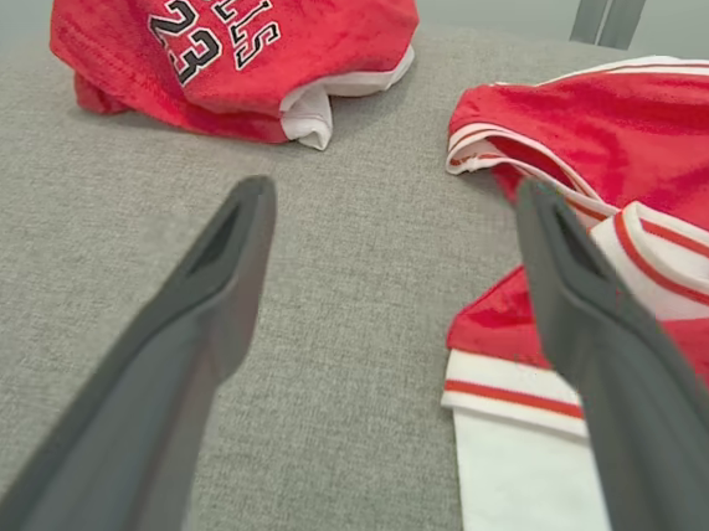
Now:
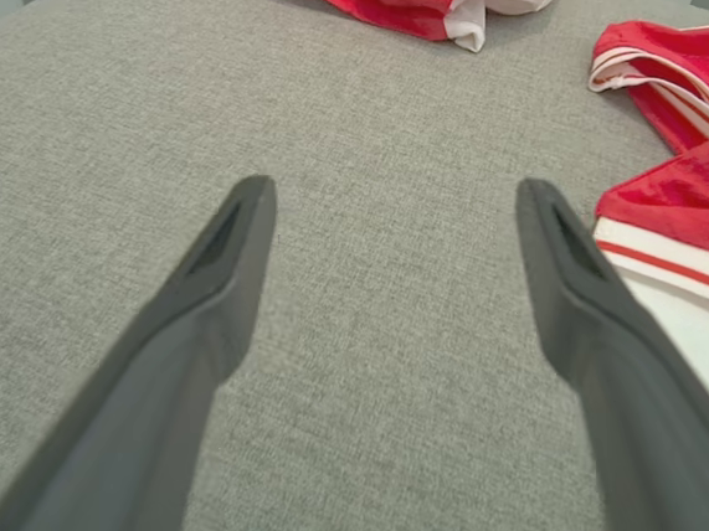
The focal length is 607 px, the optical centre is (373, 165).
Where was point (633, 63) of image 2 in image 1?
[488, 141]
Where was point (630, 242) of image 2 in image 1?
[480, 376]
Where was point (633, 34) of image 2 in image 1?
[488, 102]
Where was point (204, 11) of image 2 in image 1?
[13, 151]
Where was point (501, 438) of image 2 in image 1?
out of view
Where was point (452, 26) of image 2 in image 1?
[291, 127]
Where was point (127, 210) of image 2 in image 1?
out of view
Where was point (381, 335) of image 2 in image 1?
out of view
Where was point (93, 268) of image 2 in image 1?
out of view
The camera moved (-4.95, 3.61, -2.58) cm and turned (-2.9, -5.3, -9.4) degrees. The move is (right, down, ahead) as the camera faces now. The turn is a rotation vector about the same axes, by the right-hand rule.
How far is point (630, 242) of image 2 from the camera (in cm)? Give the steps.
In image 1: (480, 376)
Lens distortion: small
With the camera's turn undone = (480, 376) rotated by (2.9, 5.3, 9.4) degrees = (503, 365)
Disparity in x = 503 - 630 = -127 px
Pixels from centre = 503 - 373 = 130 px
Depth = (focal length * move right - pixels from centre * move ahead) / disparity = (607 * (-4.95) - 130 * (-2.58)) / (-127) = (-3004.65 - (-335.4)) / (-127) = -2669.25 / (-127) = 21.0 cm
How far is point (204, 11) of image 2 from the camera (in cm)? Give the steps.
In image 1: (13, 151)
Lens distortion: small
With the camera's turn undone = (13, 151) rotated by (2.9, 5.3, 9.4) degrees = (93, 70)
Disparity in x = 93 - 204 = -111 px
Pixels from centre = 93 - 373 = -280 px
Depth = (focal length * move right - pixels from centre * move ahead) / disparity = (607 * (-4.95) - (-280) * (-2.58)) / (-111) = (-3004.65 - 722.4) / (-111) = -3727.05 / (-111) = 33.6 cm
